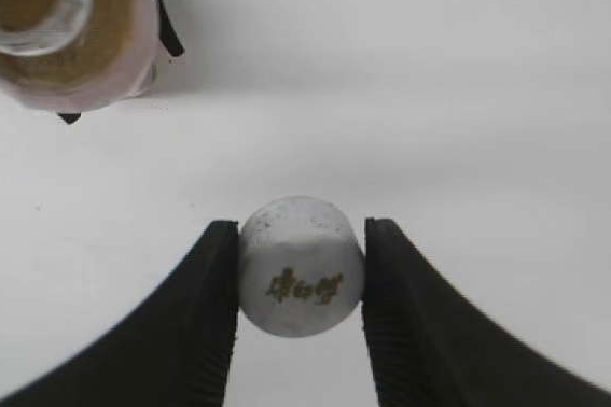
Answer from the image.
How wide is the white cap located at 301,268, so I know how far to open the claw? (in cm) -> 2.6 cm
